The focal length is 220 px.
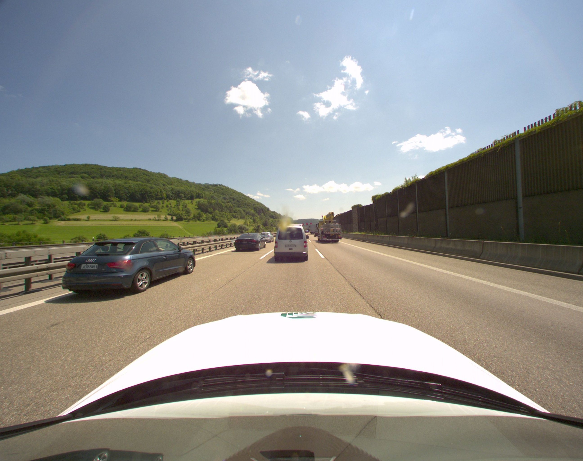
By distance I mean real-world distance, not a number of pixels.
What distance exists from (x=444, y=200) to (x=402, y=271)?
1085 cm

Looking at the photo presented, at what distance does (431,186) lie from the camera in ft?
56.1

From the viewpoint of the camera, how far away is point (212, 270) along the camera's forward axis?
28.3 feet

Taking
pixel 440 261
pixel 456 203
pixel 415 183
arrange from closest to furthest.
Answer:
pixel 440 261 → pixel 456 203 → pixel 415 183

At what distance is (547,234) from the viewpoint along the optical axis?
9.11m

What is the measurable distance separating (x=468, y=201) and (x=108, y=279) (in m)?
17.3

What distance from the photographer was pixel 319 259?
1138 centimetres

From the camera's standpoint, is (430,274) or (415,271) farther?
(415,271)

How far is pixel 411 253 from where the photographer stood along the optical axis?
44.4 feet

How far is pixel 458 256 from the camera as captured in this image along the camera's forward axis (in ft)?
36.4

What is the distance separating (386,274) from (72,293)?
8.27m

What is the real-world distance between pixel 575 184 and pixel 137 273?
590 inches

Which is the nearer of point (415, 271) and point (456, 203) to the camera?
point (415, 271)

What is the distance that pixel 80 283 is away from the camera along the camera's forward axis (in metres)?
4.68

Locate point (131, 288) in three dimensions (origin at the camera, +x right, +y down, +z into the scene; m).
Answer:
(-3.99, 1.43, 5.31)

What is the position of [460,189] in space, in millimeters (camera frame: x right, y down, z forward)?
(10585, -2526, 14009)

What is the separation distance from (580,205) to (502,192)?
3260 mm

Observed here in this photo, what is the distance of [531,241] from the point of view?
31.8 feet

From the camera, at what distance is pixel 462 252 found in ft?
36.5

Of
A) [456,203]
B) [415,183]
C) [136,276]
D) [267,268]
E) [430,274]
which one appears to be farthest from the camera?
[415,183]

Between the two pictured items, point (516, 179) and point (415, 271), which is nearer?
point (415, 271)

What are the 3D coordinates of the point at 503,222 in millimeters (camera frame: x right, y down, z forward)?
(10606, -362, 11140)

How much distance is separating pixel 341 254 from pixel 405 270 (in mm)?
5904
